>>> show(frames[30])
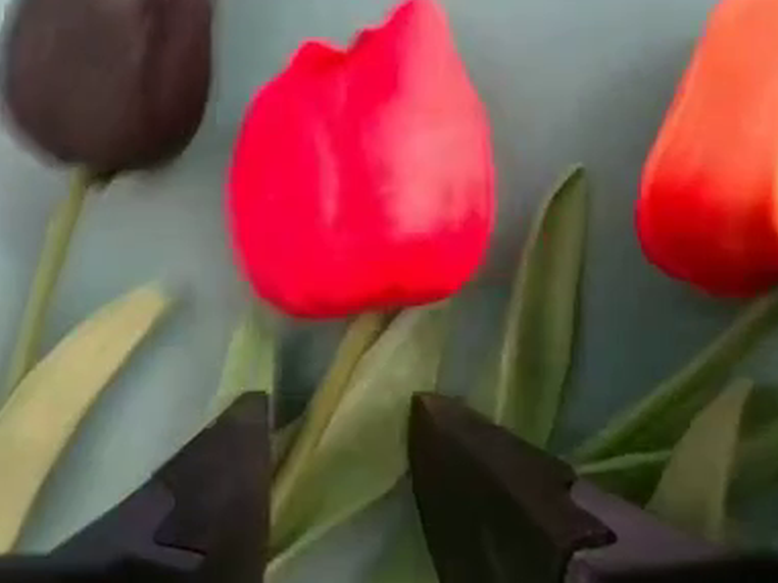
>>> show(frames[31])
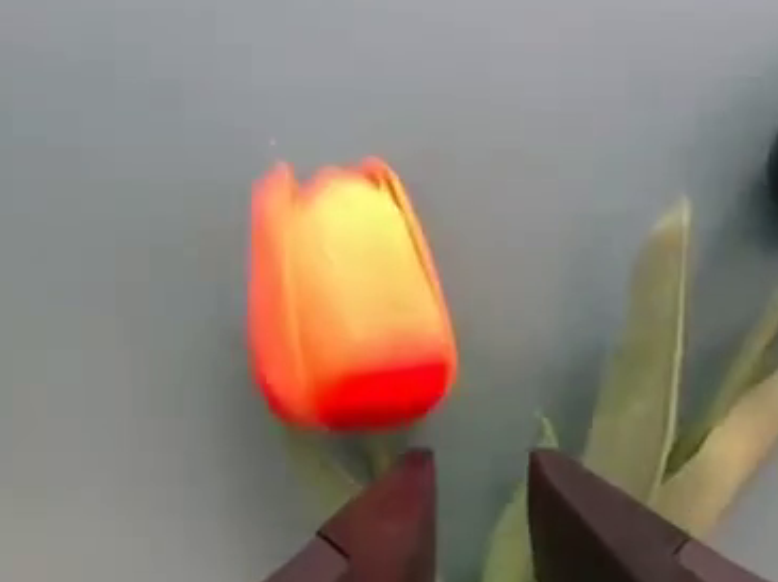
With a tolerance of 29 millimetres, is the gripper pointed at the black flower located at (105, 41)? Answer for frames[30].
no
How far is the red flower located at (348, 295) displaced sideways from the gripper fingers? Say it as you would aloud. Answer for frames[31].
left by twenty-two millimetres
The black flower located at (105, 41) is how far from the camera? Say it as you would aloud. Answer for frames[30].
ninety-nine millimetres
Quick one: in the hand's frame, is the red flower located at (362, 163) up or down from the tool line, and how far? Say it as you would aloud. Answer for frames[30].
up by forty-two millimetres
